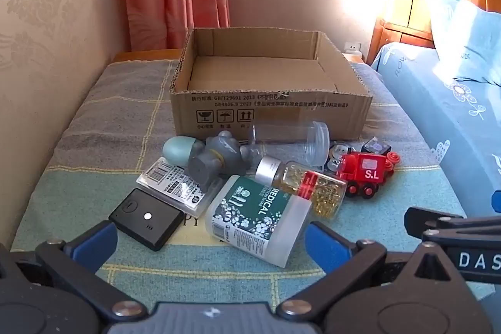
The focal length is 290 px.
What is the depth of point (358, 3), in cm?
106.3
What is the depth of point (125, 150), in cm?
37.2
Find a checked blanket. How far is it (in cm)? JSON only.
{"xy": [67, 166], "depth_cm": 34.8}
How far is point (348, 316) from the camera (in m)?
0.052
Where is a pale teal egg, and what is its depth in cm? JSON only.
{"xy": [178, 150], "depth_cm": 32.4}
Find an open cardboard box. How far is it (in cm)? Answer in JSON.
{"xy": [268, 111], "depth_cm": 33.6}
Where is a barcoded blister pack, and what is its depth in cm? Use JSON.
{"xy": [172, 184], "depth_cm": 31.5}
